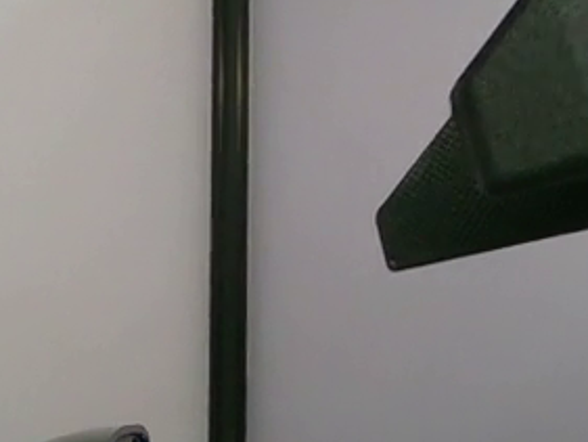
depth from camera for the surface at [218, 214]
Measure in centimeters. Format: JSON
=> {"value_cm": 95.5}
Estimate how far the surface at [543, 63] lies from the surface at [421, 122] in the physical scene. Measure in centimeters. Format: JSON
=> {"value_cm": 75.2}
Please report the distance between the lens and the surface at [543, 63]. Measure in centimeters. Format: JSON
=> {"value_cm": 9.7}
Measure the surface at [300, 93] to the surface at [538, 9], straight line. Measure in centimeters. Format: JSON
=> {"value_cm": 83.9}
